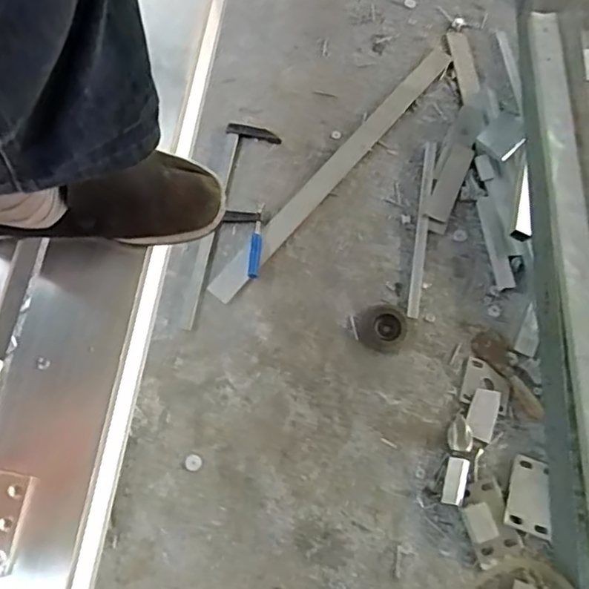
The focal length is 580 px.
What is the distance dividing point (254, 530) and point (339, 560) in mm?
156

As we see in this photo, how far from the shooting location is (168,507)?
1.009 meters

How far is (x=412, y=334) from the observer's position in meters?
1.162

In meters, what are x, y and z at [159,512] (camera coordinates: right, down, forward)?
(-0.232, 0.375, 1.004)

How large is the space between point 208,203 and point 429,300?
729mm

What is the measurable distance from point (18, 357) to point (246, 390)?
593 mm

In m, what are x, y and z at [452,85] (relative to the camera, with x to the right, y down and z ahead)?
(0.383, -0.507, 1.416)

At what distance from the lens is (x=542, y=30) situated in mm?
976

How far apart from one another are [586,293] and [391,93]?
2.554 feet

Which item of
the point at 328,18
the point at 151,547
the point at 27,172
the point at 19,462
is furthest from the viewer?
the point at 328,18

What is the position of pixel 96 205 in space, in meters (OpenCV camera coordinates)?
(-0.183, -0.082, 0.537)

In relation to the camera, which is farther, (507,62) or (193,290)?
(507,62)

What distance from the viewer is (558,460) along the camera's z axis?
0.761m

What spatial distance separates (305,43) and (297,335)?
69.7 centimetres

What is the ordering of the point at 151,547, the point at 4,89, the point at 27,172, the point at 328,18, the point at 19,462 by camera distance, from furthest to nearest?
the point at 328,18
the point at 151,547
the point at 19,462
the point at 27,172
the point at 4,89

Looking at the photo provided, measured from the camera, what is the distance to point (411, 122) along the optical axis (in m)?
1.365

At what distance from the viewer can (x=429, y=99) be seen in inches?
54.57

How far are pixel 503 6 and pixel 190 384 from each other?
124.7cm

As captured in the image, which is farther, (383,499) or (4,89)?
(383,499)

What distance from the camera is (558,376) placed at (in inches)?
31.25

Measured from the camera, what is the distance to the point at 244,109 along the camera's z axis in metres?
1.292

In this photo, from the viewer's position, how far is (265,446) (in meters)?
1.066

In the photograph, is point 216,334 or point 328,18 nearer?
point 216,334
